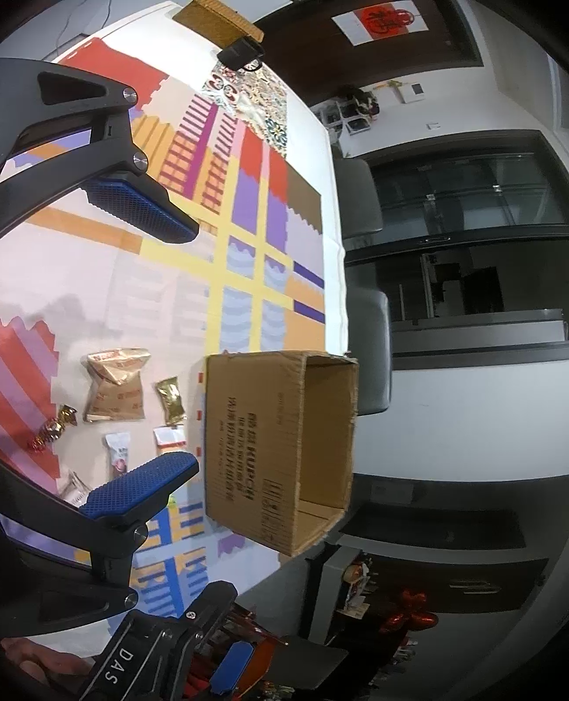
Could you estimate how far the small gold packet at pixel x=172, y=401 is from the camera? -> 29.4 cm.
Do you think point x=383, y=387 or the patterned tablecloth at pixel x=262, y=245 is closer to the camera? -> The patterned tablecloth at pixel x=262, y=245.
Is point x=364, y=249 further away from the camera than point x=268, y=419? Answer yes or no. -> Yes.
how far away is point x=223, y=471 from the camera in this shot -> 30.3 cm.
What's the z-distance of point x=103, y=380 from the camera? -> 21.9 cm.
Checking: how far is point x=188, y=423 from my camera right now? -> 32.2 cm.
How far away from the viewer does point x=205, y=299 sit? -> 35.7 cm.
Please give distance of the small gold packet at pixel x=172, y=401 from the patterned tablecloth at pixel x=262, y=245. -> 31.3 cm.
